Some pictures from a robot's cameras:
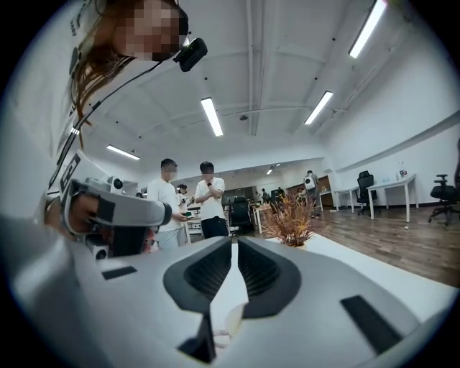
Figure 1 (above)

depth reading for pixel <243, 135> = 3.99 metres
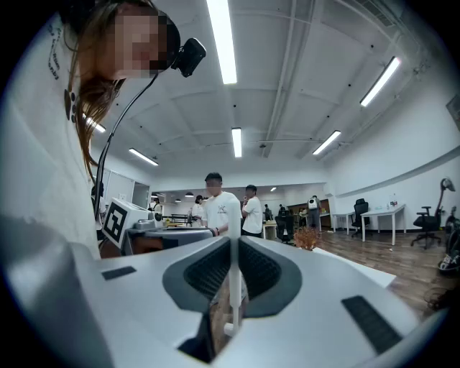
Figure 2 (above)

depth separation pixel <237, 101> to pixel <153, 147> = 1.54 metres
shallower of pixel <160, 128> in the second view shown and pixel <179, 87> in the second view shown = pixel <179, 87> in the second view shown
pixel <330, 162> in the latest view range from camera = 3.75 metres
